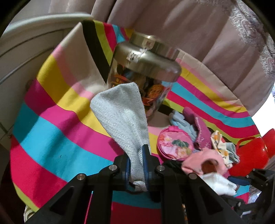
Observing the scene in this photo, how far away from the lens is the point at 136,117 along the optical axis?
126 mm

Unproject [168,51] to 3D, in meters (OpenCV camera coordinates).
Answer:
(0.054, -0.110, 0.142)

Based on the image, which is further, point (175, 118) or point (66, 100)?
point (175, 118)

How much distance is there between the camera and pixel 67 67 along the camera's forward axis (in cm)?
16.1

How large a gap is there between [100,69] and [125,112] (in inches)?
7.18

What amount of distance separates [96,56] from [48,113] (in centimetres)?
17.1

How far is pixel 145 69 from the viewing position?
5.73 inches

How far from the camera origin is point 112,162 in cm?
16.4

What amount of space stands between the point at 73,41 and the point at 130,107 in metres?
0.179

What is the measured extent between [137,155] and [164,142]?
0.101 metres

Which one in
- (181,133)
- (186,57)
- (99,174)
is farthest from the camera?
(186,57)

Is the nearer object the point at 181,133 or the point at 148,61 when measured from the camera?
the point at 148,61

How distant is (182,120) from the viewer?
0.243 meters

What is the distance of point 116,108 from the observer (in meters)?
0.120

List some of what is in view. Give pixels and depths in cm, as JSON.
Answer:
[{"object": "bright striped bedspread", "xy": [51, 112], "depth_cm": 14.4}]

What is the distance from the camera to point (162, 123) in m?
0.266

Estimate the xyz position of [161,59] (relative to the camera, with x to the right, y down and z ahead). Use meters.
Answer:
(0.042, -0.093, 0.144)

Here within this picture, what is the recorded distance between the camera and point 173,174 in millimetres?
67
